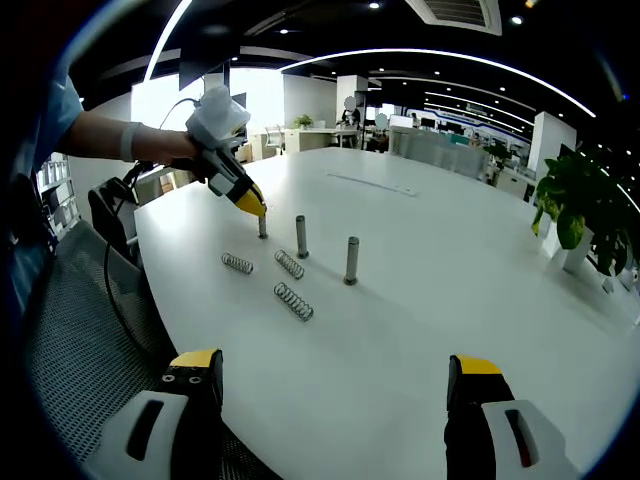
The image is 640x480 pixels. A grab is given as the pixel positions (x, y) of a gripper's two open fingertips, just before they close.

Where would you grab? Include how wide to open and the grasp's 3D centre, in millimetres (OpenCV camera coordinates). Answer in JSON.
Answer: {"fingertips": [[337, 261], [366, 264]], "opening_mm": 33, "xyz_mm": [24, 8, 239]}

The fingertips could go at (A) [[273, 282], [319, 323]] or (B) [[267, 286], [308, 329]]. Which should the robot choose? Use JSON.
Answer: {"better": "A", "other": "slips"}

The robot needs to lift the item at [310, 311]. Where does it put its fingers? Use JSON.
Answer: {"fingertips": [[274, 282], [317, 322]]}

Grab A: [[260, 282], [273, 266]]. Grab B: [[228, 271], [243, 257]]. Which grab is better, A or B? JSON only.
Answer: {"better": "B", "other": "misses"}

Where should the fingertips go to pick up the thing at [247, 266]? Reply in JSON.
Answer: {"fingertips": [[227, 271], [243, 257]]}

